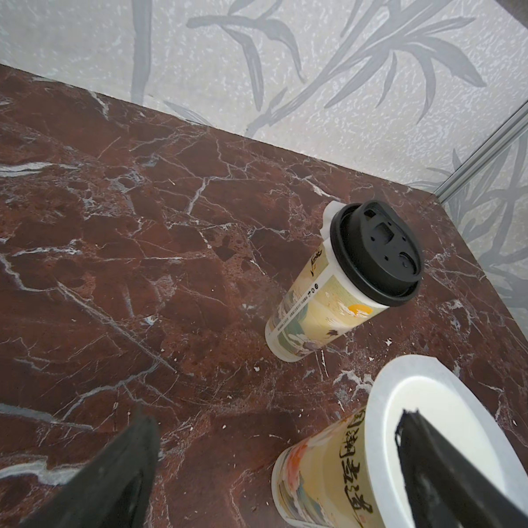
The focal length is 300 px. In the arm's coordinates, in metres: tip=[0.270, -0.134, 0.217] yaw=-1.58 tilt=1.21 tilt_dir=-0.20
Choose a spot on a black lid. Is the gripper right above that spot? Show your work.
Black lid: at (374, 243)
Where the gripper would land: (163, 490)
Offset right in the picture ≈ 0.093 m
Offset up in the picture ≈ 0.133 m
Picture right, in the arm's axes = (cos(yaw), sin(yaw)) = (cos(-1.58), sin(-1.58)) = (-0.009, -1.000)
Picture up, in the arm's axes = (-sin(yaw), cos(yaw)) = (1.000, -0.009)
Move = offset right * picture right + offset up * picture up = 0.093 * (-0.009, -1.000) + 0.133 * (1.000, -0.009) = (0.132, -0.094) m
New position = tip + move = (0.270, -0.134) + (0.132, -0.094) = (0.402, -0.228) m
Length of the move = sqrt(0.132^2 + (-0.094)^2) = 0.162 m
Lined up (within 0.02 m)? 0.162 >= 0.02, so no
